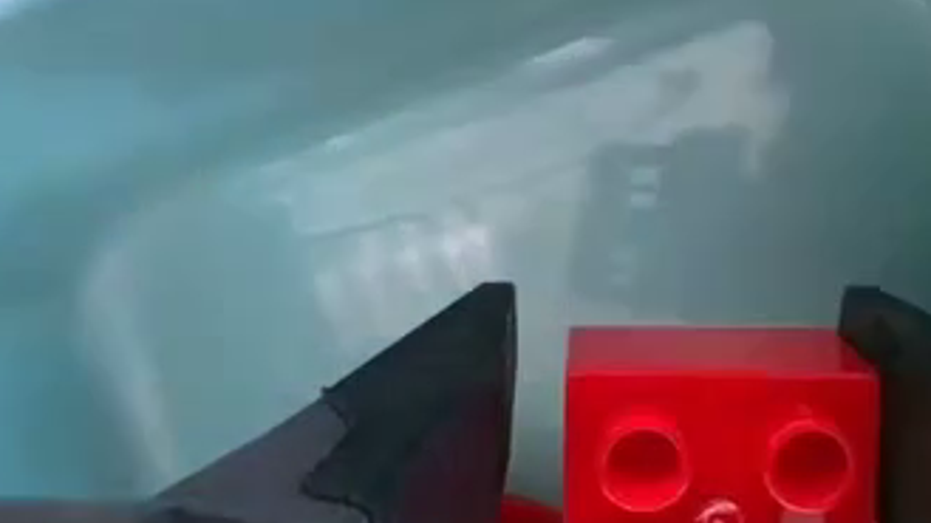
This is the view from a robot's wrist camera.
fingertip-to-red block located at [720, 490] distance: 22mm
